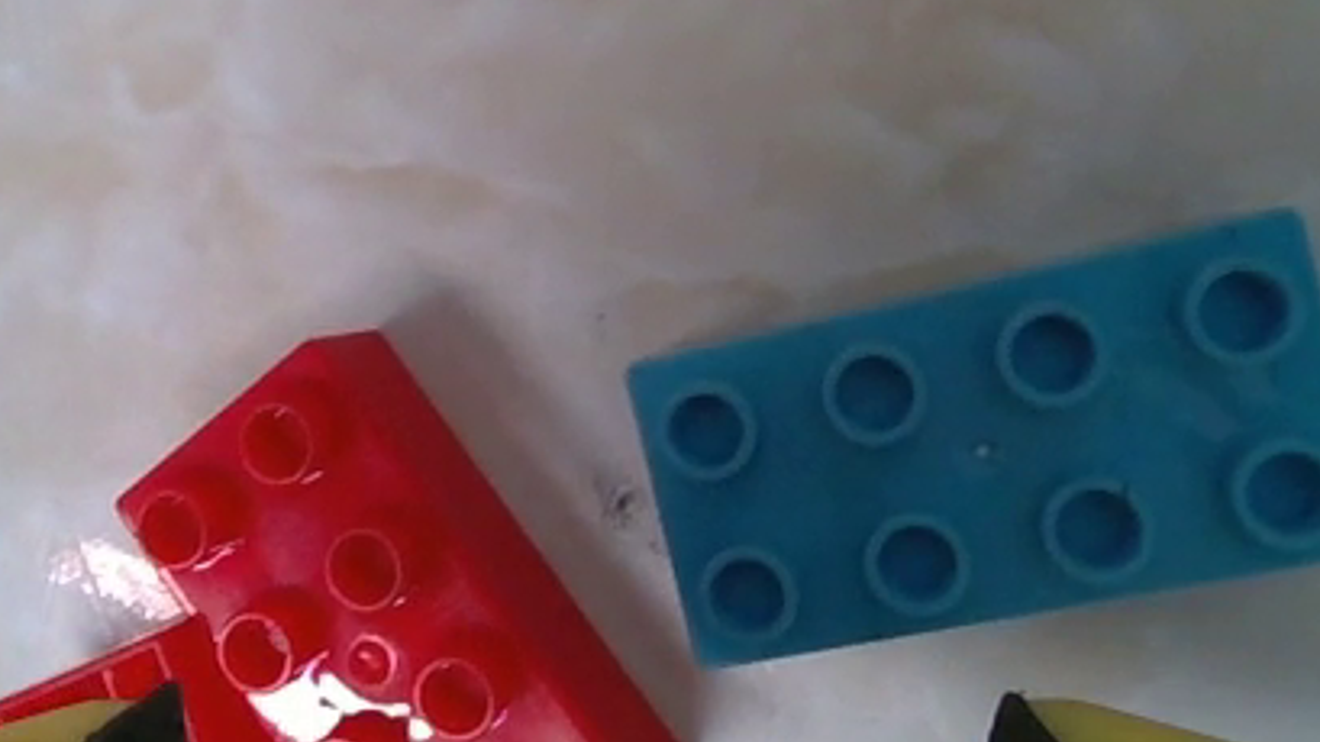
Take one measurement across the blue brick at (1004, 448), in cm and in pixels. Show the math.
Actual size ≈ 3.0 cm
Edge pixels: (966, 287), (1042, 608)
Size in the image = √((1042 − 966)² + (608 − 287)²) = 330 px
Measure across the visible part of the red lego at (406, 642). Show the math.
Actual size ≈ 3.6 cm
Edge pixels: (272, 739), (534, 552)
Size in the image = √((534 − 272)² + (739 − 552)²) = 322 px
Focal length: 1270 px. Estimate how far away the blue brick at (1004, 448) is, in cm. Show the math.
Distance from the camera = focal length × actual size ÷ size in the image = 1270 × 3.0 ÷ 330 = 11.5 cm
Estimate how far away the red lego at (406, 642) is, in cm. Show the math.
Distance from the camera = focal length × actual size ÷ size in the image = 1270 × 3.6 ÷ 322 = 14.2 cm
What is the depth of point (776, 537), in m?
0.121
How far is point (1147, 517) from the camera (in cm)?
11.0
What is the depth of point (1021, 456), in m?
0.115
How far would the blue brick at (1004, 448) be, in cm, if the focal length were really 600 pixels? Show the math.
Distance from the camera = focal length × actual size ÷ size in the image = 600 × 3.0 ÷ 330 = 5.5 cm
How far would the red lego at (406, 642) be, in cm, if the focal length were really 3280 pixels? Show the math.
Distance from the camera = focal length × actual size ÷ size in the image = 3280 × 3.6 ÷ 322 = 36.7 cm
